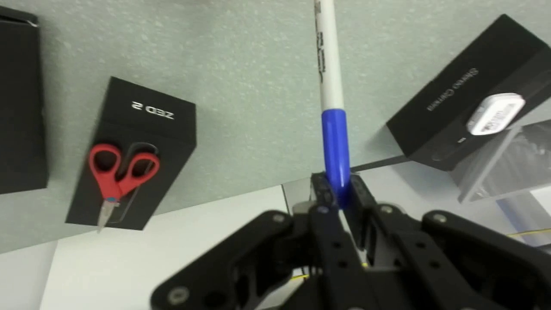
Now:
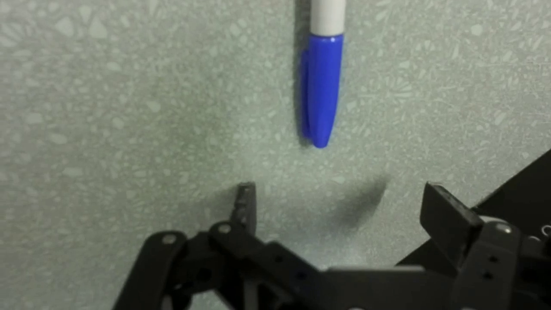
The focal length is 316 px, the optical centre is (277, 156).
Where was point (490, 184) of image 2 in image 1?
[435, 68]
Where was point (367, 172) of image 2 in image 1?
[374, 70]
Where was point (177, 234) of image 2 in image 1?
on the gripper
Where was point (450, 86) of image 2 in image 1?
[403, 31]
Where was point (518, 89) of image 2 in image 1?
[436, 26]
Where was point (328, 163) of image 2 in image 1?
[356, 68]
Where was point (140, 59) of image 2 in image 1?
[293, 43]
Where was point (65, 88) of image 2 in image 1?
[271, 56]
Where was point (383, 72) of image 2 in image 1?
[374, 31]
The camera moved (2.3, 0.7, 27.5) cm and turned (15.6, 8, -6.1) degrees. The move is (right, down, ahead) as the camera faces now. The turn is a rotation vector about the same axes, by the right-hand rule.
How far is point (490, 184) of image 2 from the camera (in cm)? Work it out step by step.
Match in image 1: (435, 68)
Lens distortion: small
Without the rotation = (435, 68) rotated by (-15.6, -8, 6.1) degrees = (383, 172)
Shift in x = 383 - 490 = -107 px
Pixels from centre = 383 - 277 = 106 px
Depth = (focal length · move right - pixels from centre · move ahead) / shift = (316 · 2.3 - 106 · 27.5) / (-107) = (726.8 - 2915) / (-107) = -2188.2 / (-107) = 20.5 cm
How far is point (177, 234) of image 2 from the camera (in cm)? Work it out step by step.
Match in image 1: it moves with the camera, so can't triangulate
Depth by eye ≈ 11.0 cm
